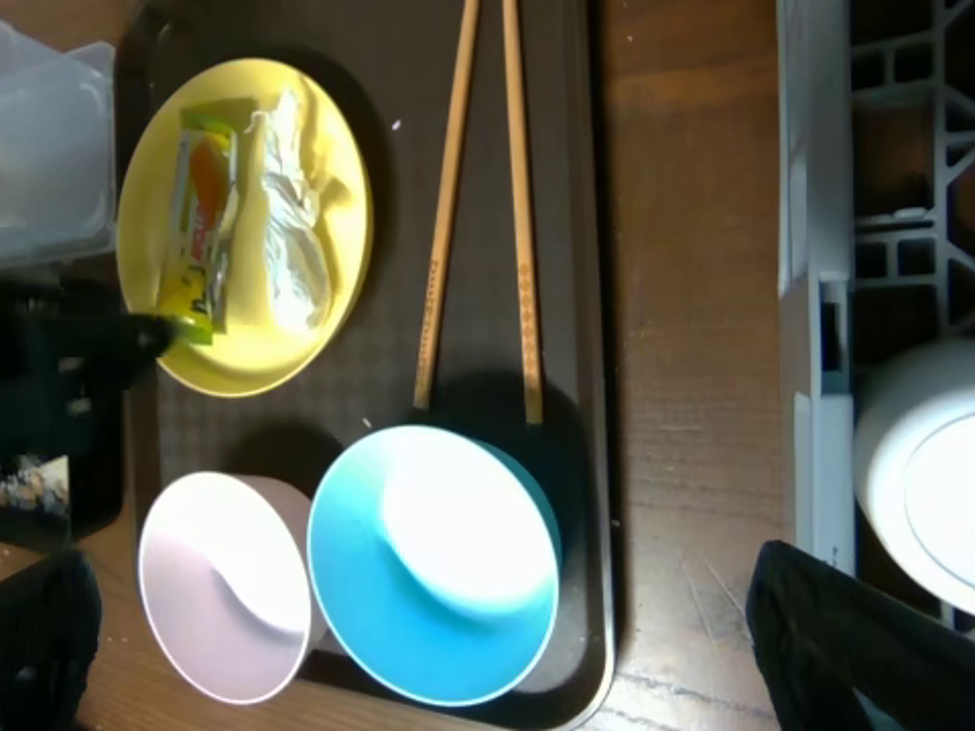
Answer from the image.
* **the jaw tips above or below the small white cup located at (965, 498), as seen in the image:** below
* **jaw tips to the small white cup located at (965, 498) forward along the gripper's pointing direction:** 53 millimeters
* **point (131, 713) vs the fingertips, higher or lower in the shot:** lower
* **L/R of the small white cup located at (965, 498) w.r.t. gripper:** right
